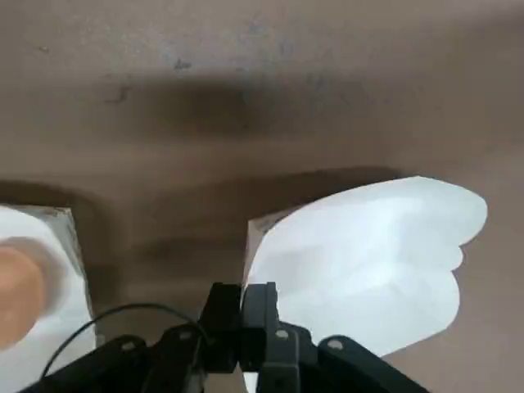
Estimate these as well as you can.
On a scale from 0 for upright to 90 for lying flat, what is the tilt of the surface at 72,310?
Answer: Approx. 78°.
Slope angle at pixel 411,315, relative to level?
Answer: Approx. 31°.
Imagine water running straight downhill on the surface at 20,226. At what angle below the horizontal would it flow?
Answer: Approx. 12°.
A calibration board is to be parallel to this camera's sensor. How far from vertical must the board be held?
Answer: Approx. 67°.
